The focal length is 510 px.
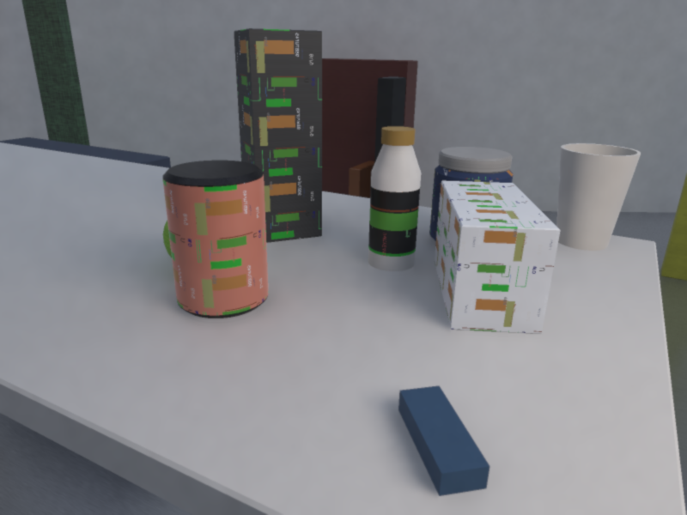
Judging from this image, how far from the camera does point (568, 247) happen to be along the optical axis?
0.56 metres

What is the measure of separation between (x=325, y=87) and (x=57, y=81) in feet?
4.04

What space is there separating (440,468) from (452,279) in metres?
0.17

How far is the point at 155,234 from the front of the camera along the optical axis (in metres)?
0.57

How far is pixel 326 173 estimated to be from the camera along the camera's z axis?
9.266ft

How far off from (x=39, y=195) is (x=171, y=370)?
0.53 metres

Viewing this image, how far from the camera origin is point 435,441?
25.6cm

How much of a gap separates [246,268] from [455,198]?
179 millimetres

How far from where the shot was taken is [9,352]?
1.145 feet

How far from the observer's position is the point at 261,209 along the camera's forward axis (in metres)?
0.39

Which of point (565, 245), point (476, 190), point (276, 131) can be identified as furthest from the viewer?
point (565, 245)

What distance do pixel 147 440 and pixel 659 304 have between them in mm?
408

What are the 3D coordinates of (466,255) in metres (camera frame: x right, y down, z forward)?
(0.087, -0.002, 0.364)

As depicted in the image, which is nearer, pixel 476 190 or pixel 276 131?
pixel 476 190

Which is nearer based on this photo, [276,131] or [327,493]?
[327,493]

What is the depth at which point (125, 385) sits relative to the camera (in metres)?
0.32

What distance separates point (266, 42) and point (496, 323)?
0.33 meters

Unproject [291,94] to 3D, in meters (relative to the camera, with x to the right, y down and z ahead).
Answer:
(-0.052, -0.162, 0.510)

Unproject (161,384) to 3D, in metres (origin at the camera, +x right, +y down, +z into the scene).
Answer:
(-0.113, 0.079, 0.319)

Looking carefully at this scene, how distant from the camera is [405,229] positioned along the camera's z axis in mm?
476

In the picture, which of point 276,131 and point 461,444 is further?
point 276,131

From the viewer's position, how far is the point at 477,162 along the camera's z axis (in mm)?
505

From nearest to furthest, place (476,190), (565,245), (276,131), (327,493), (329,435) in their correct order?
(327,493)
(329,435)
(476,190)
(276,131)
(565,245)
